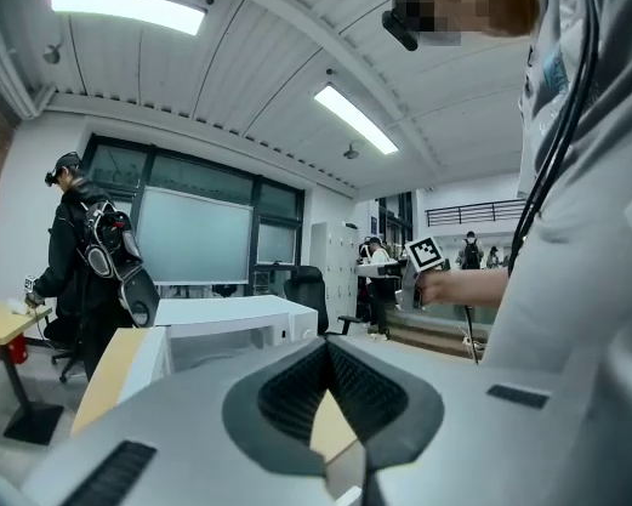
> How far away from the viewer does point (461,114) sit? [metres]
Looks like 1.449 m.
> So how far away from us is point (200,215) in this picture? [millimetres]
2407 mm from the camera.
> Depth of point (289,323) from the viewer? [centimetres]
I'd say 55.5 cm.
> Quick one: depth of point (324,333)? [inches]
It's 73.0 in away.
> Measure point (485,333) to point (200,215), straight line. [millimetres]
About 4484 mm apart.
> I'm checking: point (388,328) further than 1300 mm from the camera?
Yes.
